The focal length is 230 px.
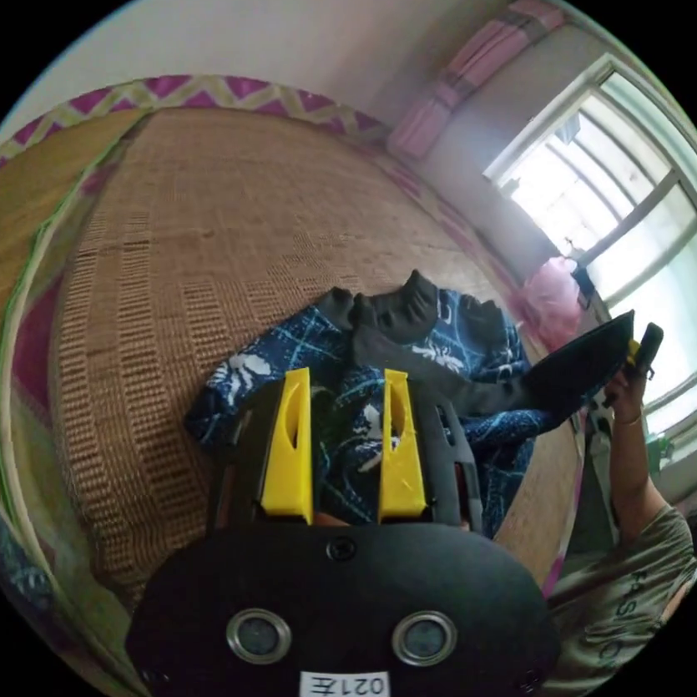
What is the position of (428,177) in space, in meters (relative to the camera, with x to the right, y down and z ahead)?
(0.495, -1.086, 1.227)

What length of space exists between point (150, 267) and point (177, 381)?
0.354ft

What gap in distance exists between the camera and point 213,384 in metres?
0.127

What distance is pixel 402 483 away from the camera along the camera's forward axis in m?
0.063

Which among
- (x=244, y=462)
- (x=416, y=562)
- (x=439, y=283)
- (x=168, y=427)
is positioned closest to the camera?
(x=416, y=562)

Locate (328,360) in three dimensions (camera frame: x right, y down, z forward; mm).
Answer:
(-16, 9, 186)

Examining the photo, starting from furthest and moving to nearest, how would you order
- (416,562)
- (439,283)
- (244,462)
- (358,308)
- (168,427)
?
(439,283) > (358,308) > (168,427) > (244,462) > (416,562)

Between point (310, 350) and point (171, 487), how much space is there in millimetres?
133

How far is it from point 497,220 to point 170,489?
1.588m

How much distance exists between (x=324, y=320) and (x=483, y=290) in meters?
0.515

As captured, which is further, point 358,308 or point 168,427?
point 358,308

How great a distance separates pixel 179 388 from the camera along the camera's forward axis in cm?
11.9

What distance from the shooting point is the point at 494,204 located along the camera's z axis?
106.3cm

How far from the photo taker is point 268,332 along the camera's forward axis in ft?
0.562

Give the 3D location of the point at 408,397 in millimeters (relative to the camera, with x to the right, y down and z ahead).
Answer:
(26, 21, 97)

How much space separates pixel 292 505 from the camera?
0.188 ft

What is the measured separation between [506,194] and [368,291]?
1405mm

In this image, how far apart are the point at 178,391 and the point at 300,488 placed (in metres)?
0.105

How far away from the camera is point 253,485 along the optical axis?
0.203ft

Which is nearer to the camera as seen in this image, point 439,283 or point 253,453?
point 253,453

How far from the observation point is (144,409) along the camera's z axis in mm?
101

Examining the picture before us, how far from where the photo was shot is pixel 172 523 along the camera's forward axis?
3.04 inches
